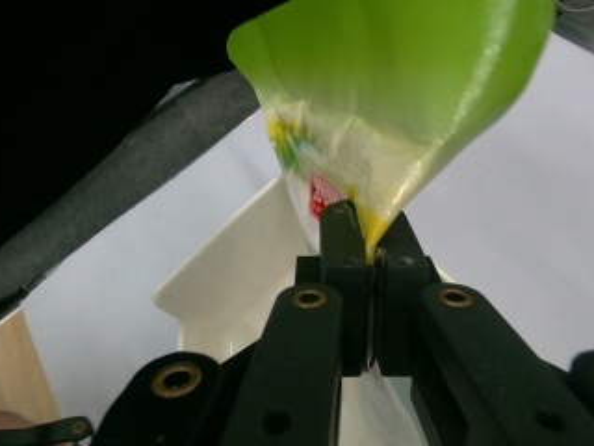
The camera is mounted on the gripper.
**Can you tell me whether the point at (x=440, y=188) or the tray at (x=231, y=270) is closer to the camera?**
the tray at (x=231, y=270)

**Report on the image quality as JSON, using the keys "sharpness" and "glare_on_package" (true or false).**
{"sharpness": "slightly soft", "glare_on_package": true}

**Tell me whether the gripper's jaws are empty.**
No, the jaws are holding a plastic package.

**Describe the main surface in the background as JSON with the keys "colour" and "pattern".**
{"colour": "white or pale grey", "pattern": "plain"}

